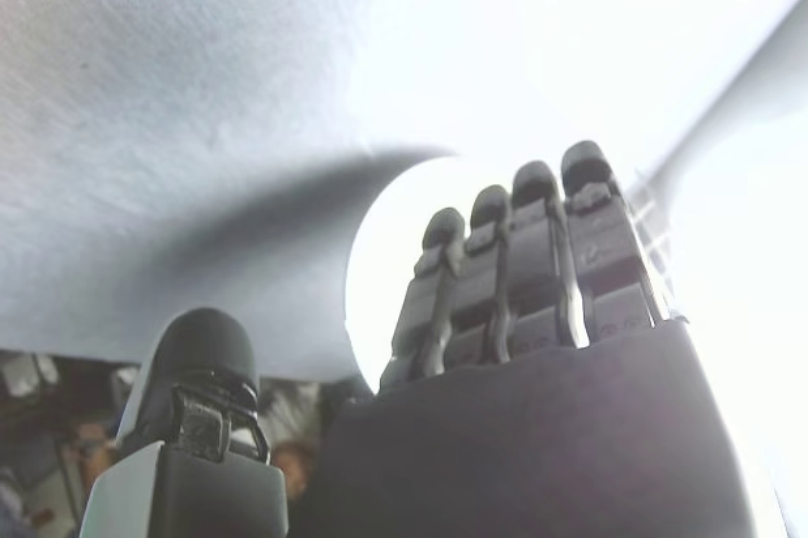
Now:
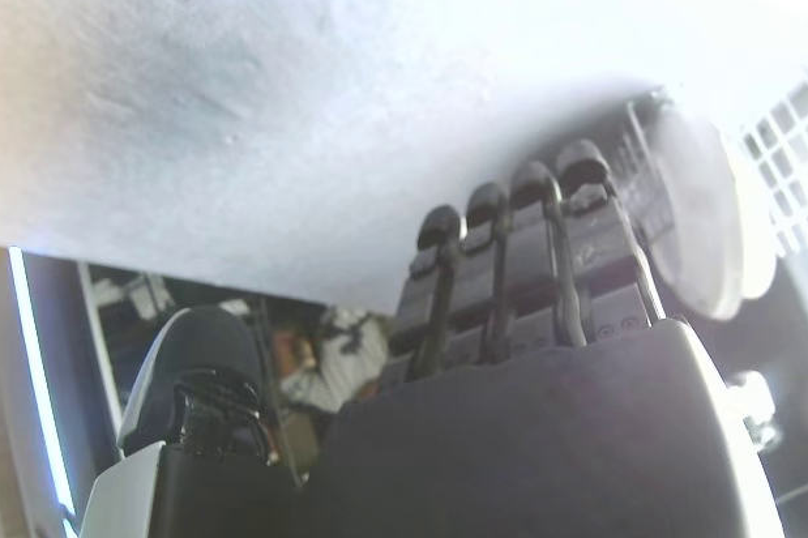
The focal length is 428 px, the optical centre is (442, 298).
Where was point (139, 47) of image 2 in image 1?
[31, 161]
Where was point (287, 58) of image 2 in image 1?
[180, 167]
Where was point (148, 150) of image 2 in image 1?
[36, 242]
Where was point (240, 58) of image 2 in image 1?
[133, 167]
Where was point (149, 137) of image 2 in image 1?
[38, 232]
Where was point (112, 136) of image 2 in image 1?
[0, 231]
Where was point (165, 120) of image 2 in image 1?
[55, 218]
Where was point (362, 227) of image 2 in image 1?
[265, 301]
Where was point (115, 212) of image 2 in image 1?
out of view
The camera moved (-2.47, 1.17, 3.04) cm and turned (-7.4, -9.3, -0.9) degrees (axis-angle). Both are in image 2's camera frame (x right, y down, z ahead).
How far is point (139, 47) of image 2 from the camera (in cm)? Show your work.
In image 1: (31, 161)
Lens distortion: too large to triangulate
Depth ≈ 15.8 cm
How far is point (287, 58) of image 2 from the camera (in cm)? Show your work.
In image 1: (180, 167)
Lens distortion: small
Without the rotation = (180, 167) rotated by (7.4, 9.3, 0.9) degrees = (260, 114)
Disparity in y = 114 − 58 = 56 px
Pixels from centre = 114 − 298 = -184 px
Depth = (focal length × move down − pixels from centre × move ahead) ÷ disparity = (428 × 1.17 − (-184) × 3.04) ÷ 56 = (500.76 − (-559.36)) ÷ 56 = 1060.12 ÷ 56 = 18.9 cm
